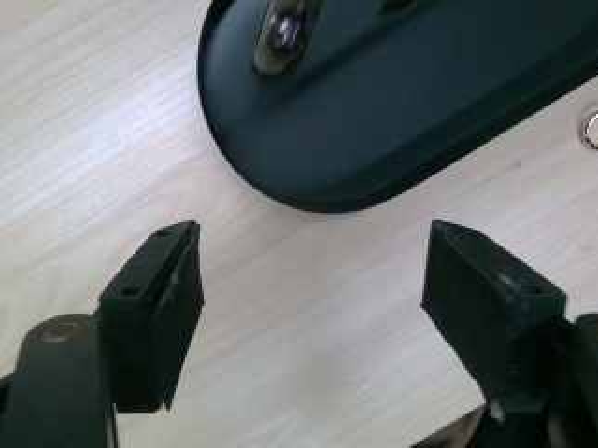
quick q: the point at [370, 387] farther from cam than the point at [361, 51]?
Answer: Yes
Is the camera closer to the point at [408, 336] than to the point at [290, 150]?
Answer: No
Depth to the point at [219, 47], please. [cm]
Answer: 23.4
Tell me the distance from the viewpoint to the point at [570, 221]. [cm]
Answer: 29.1
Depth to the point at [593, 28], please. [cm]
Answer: 26.2
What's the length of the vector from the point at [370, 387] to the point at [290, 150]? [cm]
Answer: 17.9
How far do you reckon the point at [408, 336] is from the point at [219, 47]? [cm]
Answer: 22.9
